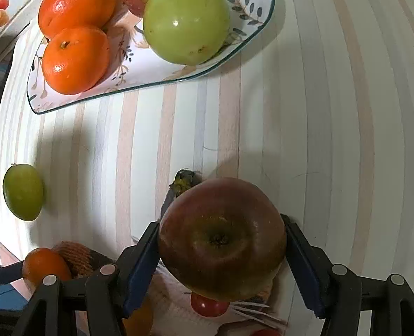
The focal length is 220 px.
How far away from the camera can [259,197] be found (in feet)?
0.300

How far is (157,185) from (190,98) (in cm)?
6.7

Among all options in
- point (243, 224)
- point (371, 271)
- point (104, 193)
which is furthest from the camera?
point (104, 193)

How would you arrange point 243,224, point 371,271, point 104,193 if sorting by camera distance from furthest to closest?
point 104,193
point 371,271
point 243,224

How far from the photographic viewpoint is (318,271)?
65 mm

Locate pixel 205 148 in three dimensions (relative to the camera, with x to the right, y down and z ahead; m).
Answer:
(-0.001, -0.013, 0.145)

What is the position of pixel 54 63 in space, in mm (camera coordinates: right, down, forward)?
(-120, -81, 122)

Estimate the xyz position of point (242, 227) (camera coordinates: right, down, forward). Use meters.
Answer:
(0.014, 0.023, 0.082)

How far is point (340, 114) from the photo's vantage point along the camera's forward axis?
0.397 feet

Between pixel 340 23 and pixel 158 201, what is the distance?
20.2 centimetres

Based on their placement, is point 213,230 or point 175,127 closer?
point 213,230

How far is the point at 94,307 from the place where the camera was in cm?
4.9

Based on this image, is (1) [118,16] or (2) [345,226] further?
(1) [118,16]

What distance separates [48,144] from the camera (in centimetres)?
19.5

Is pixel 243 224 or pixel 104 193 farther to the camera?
pixel 104 193

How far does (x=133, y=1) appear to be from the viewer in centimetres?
11.6

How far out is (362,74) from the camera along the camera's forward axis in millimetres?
116

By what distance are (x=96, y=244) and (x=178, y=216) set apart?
0.128 m

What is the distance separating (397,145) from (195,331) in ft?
0.696

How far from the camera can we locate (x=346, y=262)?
0.376ft

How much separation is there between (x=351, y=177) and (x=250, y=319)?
12.5cm

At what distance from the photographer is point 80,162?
177 mm

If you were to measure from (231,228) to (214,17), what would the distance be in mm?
106
